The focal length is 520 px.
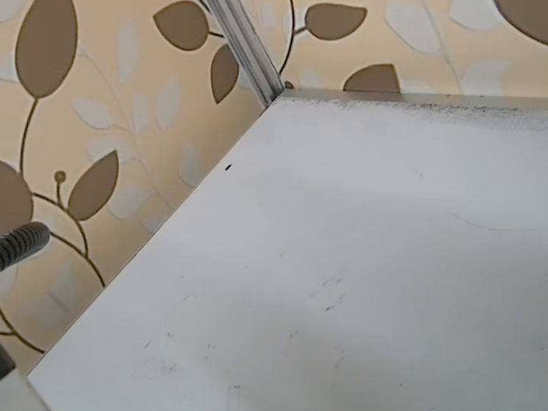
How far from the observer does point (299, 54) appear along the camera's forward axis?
0.810 metres

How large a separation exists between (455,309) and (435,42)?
312mm

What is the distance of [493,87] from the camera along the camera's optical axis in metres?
0.640

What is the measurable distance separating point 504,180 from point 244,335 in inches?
10.85

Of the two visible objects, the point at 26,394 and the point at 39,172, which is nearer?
the point at 26,394

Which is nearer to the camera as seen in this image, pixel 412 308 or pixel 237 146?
pixel 412 308

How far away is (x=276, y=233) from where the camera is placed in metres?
0.620

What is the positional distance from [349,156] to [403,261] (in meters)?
0.178

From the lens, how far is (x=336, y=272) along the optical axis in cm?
54.2

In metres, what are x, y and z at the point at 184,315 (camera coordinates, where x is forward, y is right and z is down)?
(0.588, -0.103, 0.117)

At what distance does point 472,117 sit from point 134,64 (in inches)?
17.36

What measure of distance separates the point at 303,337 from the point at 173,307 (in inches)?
6.94

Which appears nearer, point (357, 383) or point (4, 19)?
point (357, 383)

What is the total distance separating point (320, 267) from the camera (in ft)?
1.819

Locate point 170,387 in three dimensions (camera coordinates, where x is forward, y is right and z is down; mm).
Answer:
(525, -106, 172)

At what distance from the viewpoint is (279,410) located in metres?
0.459

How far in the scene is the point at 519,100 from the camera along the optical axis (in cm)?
61.2

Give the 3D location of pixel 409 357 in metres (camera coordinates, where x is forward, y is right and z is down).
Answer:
(0.449, 0.100, 0.112)

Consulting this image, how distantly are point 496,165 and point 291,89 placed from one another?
1.222ft

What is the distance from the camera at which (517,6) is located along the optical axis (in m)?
0.557

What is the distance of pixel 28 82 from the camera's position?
2.106 feet

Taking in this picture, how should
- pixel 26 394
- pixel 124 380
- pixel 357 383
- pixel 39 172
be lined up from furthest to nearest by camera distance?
pixel 39 172 > pixel 124 380 > pixel 357 383 > pixel 26 394

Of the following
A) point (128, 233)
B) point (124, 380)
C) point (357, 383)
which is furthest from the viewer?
point (128, 233)
